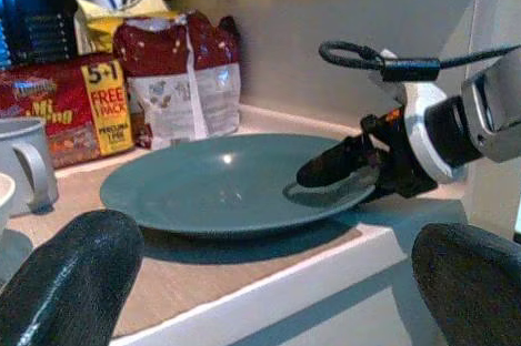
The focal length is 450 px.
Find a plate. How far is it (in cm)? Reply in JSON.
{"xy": [211, 189], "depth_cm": 43.2}
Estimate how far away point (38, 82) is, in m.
0.514
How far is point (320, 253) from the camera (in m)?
0.331
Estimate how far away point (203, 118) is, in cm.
61.4
